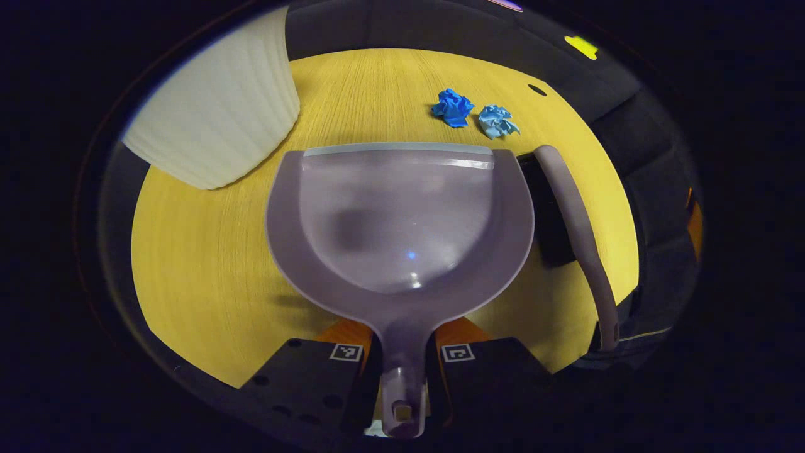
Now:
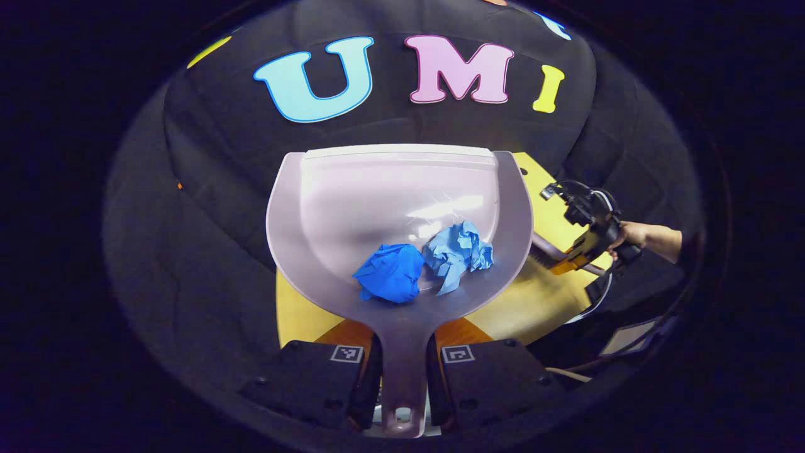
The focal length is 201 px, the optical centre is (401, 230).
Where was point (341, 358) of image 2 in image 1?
on the gripper
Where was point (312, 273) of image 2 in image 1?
moved
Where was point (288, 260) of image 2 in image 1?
moved
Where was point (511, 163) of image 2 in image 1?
moved
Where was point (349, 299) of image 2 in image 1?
moved
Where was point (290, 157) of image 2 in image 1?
moved
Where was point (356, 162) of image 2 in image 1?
moved
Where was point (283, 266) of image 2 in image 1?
moved
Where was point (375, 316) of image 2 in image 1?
on the gripper
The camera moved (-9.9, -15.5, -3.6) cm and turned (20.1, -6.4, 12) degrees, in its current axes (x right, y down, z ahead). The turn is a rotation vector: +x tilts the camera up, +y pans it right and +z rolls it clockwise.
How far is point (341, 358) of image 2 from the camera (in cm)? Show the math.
Match in image 1: it moves with the camera, so can't triangulate
Estimated depth: about 6.6 cm
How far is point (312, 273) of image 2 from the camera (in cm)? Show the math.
Match in image 1: it moved, so can't triangulate
Estimated depth: about 13.1 cm
